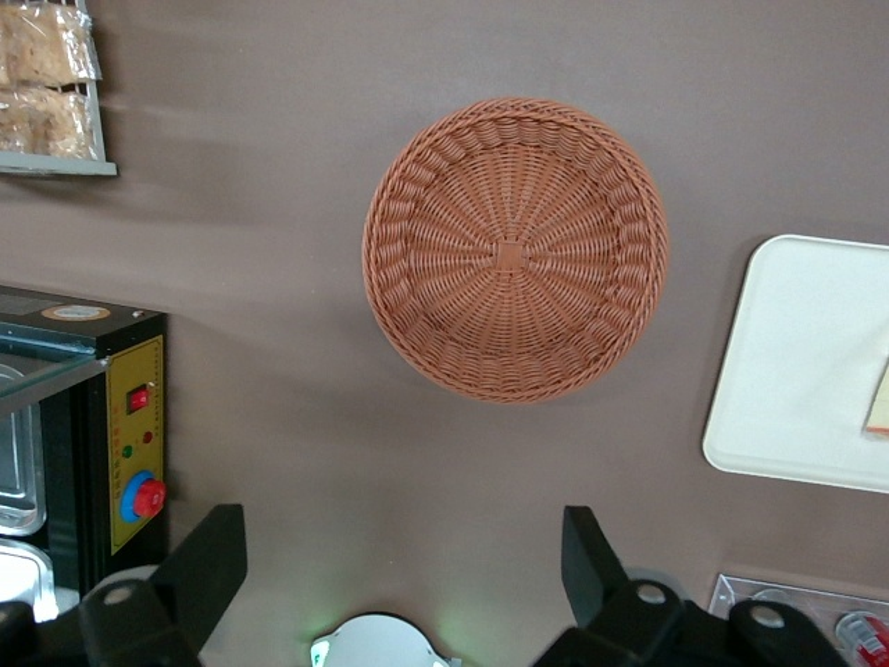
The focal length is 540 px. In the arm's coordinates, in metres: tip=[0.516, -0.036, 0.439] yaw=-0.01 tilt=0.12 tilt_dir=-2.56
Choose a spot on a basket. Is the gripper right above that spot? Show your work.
Basket: pixel (404, 250)
Where the gripper would land: (472, 298)
Offset right in the picture ≈ -0.072 m
Offset up in the picture ≈ 0.051 m
Picture right, in the arm's axes = (cos(yaw), sin(yaw)) = (cos(-0.01), sin(-0.01)) = (1.000, -0.010)
Picture up, in the arm's axes = (-sin(yaw), cos(yaw)) = (0.010, 1.000)
Move = offset right × picture right + offset up × picture up = -0.072 × (1.000, -0.010) + 0.051 × (0.010, 1.000) = (-0.071, 0.052) m
Goal = tip + move = (0.516, -0.036) + (-0.071, 0.052) = (0.445, 0.016) m
Length of the move = √((-0.071)² + 0.052²) = 0.088 m
Lined up (within 0.02 m)? 0.088 ≥ 0.02, so no
